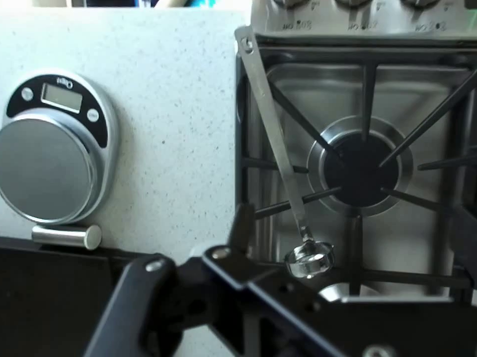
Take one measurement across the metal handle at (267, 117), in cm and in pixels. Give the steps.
Actual span ≈ 24.7 cm
Opposite edges: (241, 27), (304, 240)
Apparent span = √((304 − 241)² + (240 − 27)²) = 222 px
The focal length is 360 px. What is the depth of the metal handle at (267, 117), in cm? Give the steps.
Distance = focal length × actual span / apparent span = 360 × 24.7 / 222 = 40.1 cm
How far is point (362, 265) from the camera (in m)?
0.44
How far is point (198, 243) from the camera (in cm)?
50.3
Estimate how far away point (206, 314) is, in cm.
11.5
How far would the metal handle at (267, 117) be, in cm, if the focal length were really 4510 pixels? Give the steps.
Distance = focal length × actual span / apparent span = 4510 × 24.7 / 222 = 501.8 cm
